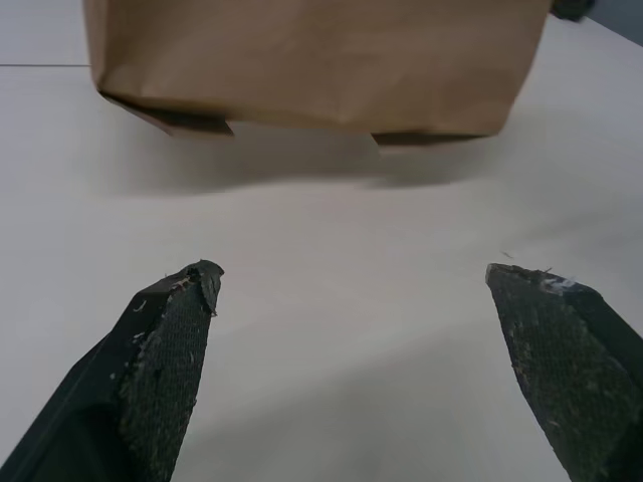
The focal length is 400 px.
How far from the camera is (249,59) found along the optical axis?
0.576 feet

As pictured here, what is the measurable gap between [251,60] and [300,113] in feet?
0.114

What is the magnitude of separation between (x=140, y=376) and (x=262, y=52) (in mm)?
156

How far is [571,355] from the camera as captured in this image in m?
0.070

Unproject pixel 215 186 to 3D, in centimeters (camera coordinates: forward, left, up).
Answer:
(21.7, 5.8, 3.1)

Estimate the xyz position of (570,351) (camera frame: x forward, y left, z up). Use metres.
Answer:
(0.070, -0.045, -0.020)

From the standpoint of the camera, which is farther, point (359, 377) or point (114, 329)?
point (359, 377)

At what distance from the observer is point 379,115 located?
0.686 feet

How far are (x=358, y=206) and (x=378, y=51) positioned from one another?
81mm

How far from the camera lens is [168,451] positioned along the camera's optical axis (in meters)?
0.070

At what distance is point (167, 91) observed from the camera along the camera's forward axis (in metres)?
0.173

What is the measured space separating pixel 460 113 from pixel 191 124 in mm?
148

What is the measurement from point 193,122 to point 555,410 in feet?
0.622

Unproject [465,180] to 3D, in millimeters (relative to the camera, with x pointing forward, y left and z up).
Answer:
(263, -96, 42)

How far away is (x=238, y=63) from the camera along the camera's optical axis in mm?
175

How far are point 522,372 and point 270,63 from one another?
0.159 m

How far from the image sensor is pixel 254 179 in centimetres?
22.7

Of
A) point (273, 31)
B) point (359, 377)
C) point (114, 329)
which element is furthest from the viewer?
point (273, 31)

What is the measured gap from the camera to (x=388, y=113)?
0.689ft

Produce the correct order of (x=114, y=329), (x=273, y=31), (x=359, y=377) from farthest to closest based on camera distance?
(x=273, y=31) > (x=359, y=377) > (x=114, y=329)

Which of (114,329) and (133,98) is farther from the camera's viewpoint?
(133,98)

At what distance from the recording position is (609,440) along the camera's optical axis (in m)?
0.061

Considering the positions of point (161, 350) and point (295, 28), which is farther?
point (295, 28)
